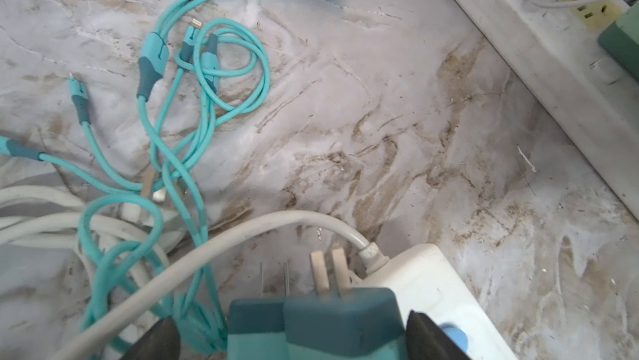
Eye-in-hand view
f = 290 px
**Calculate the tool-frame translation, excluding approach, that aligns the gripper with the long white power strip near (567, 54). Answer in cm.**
17.2 cm to the right and 6.4 cm up

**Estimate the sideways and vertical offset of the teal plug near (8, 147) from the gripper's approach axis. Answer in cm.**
15.8 cm to the left and 2.4 cm up

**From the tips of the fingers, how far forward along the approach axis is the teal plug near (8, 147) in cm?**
8.6 cm

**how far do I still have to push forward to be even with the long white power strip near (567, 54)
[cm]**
12.9 cm

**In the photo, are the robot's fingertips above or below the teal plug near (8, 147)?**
below

